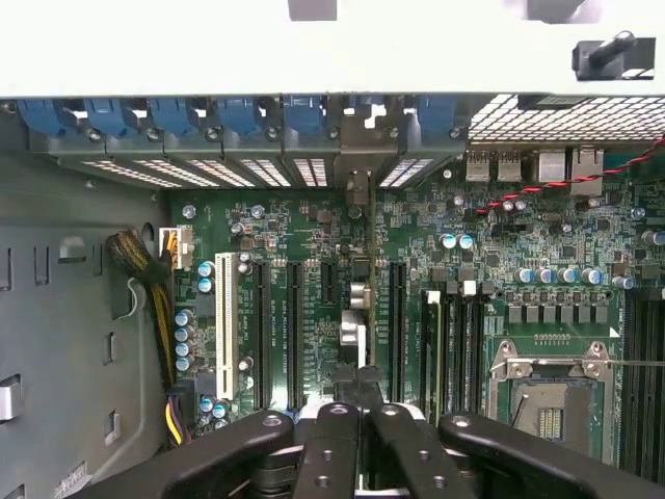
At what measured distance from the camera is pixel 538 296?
0.25 meters

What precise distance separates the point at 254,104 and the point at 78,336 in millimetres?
123

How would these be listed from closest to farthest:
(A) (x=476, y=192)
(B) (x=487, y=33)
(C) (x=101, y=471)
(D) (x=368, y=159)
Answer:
(B) (x=487, y=33) < (D) (x=368, y=159) < (C) (x=101, y=471) < (A) (x=476, y=192)

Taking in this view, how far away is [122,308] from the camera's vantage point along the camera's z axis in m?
0.20

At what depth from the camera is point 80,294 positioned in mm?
171

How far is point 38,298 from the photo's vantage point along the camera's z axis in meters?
0.15

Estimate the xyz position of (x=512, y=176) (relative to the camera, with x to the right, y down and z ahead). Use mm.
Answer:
(102, -44, 230)

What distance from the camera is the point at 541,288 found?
9.75 inches

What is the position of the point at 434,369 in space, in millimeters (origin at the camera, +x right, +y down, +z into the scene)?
(63, 70, 248)

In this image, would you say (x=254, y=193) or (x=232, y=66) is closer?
(x=232, y=66)

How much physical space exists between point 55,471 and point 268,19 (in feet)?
0.58

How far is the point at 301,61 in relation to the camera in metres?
0.10

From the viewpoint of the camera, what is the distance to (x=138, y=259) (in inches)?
7.17

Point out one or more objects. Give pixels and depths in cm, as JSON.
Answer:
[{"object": "green motherboard", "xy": [312, 238], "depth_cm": 24.8}]

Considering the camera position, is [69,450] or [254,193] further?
[254,193]

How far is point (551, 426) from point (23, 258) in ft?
0.94

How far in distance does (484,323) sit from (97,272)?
21.2cm

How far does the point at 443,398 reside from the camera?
0.817ft
